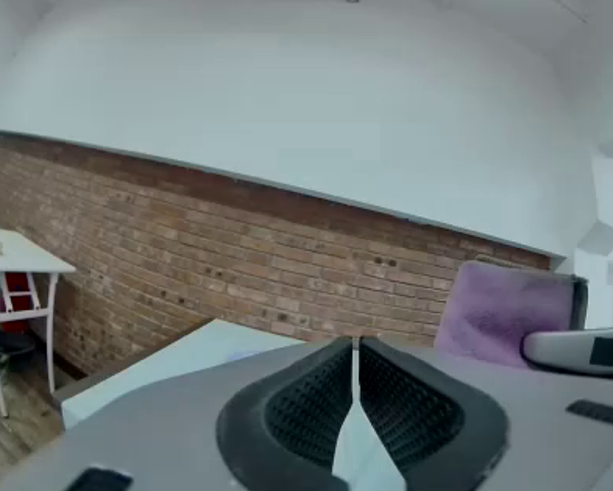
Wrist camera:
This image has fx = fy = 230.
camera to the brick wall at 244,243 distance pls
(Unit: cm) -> 113.2 centimetres.
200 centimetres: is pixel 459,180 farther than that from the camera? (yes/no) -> No.
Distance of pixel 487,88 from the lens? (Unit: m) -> 0.959 metres.
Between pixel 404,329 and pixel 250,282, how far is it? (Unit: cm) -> 77.0 centimetres.
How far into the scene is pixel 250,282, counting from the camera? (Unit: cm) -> 111.6 centimetres.
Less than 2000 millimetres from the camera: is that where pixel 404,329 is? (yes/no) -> Yes.
